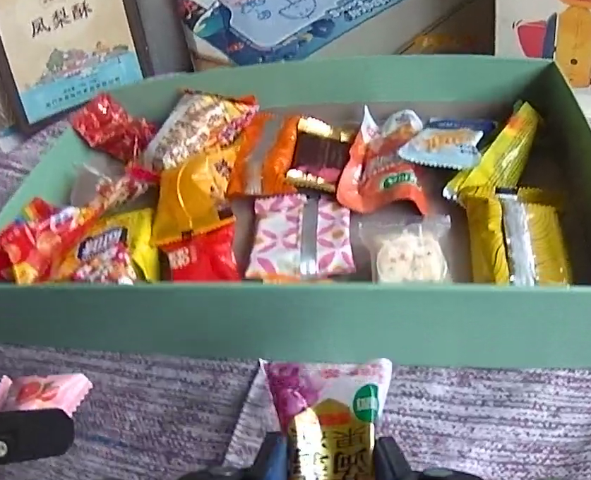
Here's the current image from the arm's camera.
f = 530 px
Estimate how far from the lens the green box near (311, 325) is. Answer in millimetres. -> Approx. 234 mm.
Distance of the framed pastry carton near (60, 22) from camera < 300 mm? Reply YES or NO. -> NO.
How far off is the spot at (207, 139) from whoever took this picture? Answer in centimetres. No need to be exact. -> Approx. 37 cm.
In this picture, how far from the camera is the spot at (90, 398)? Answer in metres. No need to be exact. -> Approx. 0.26 m.
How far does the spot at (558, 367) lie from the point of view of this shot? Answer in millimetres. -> Approx. 224 mm.
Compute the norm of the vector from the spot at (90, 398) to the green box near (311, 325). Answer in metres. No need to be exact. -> Approx. 0.13 m.
